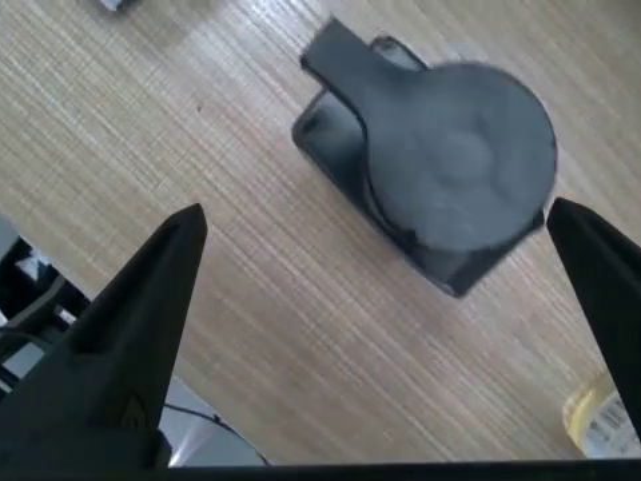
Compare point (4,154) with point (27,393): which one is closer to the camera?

point (27,393)

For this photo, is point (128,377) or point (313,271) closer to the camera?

point (128,377)

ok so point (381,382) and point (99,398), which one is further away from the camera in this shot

point (381,382)

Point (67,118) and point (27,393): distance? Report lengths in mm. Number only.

184

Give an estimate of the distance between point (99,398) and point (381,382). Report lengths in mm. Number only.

175

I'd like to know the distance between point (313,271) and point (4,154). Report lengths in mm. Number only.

160

